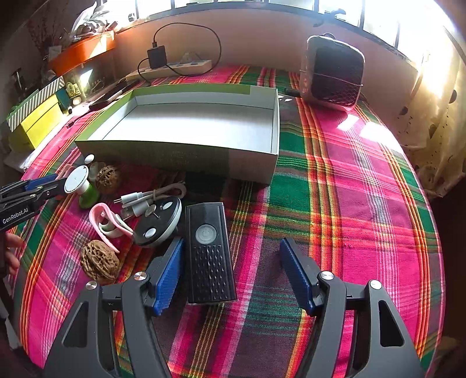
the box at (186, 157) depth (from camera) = 14.6 cm
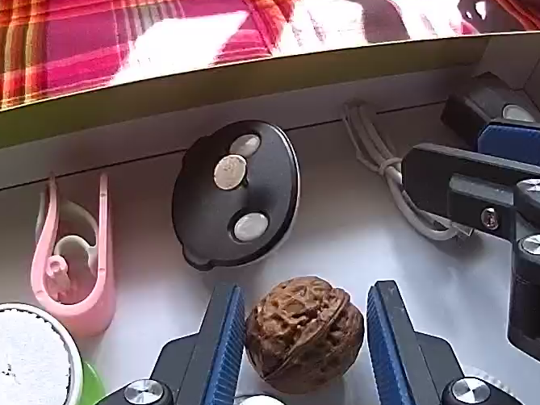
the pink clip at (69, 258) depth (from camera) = 12.7 cm
